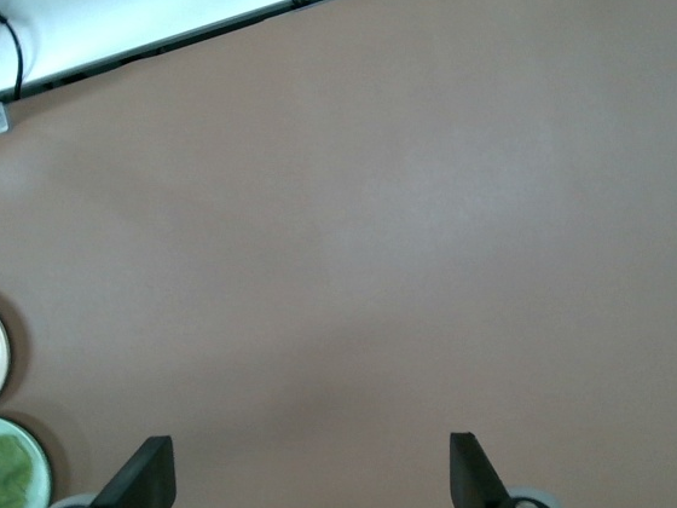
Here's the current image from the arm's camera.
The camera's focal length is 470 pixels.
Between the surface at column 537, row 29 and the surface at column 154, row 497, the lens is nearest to the surface at column 154, row 497.
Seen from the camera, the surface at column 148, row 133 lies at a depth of 675 mm.
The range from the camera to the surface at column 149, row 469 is 128 mm.
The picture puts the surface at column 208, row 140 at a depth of 667 mm.
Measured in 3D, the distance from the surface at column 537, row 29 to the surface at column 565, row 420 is 523 mm.
